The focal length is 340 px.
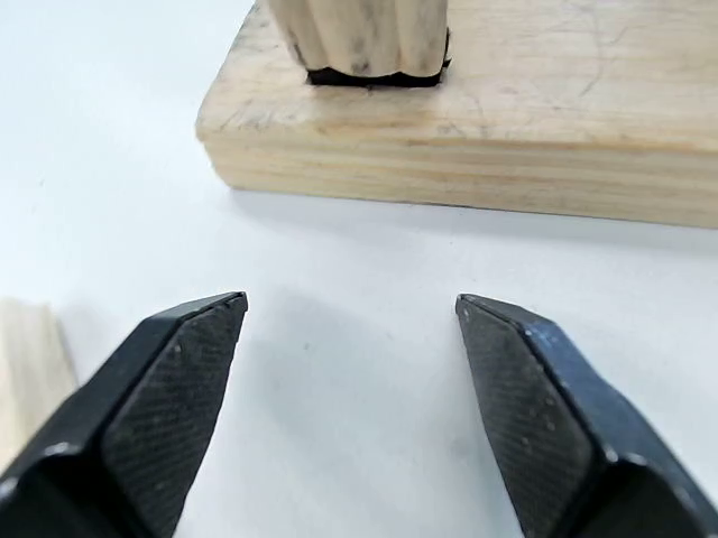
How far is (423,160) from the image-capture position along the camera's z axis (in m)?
0.10

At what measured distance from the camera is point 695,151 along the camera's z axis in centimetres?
8.0

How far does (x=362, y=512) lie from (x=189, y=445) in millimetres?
45

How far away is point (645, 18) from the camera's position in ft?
0.32

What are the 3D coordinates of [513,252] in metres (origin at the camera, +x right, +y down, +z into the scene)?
(0.048, -0.010, 0.105)

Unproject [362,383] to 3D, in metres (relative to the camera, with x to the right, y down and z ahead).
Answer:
(0.001, 0.028, 0.096)

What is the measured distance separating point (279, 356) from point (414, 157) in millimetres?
72

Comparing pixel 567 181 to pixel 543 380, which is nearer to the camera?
pixel 543 380

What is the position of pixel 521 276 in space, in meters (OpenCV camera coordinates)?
(0.049, -0.003, 0.102)

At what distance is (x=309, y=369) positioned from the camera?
0.327 ft

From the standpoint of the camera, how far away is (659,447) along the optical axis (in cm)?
5.2

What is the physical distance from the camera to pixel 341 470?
8.8 centimetres

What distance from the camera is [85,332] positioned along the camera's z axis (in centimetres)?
11.5

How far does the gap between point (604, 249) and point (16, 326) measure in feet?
0.62

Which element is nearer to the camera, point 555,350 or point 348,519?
point 555,350

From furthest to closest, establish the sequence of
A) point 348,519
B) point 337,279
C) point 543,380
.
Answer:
point 337,279 > point 348,519 > point 543,380

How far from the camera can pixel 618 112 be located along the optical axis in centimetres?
8.6

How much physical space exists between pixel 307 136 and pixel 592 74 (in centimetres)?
8.1

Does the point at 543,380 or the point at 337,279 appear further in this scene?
the point at 337,279

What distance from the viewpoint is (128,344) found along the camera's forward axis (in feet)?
0.20

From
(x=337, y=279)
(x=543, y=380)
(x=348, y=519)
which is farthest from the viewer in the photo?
(x=337, y=279)

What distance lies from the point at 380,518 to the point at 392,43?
120 millimetres

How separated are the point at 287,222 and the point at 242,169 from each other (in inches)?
0.97
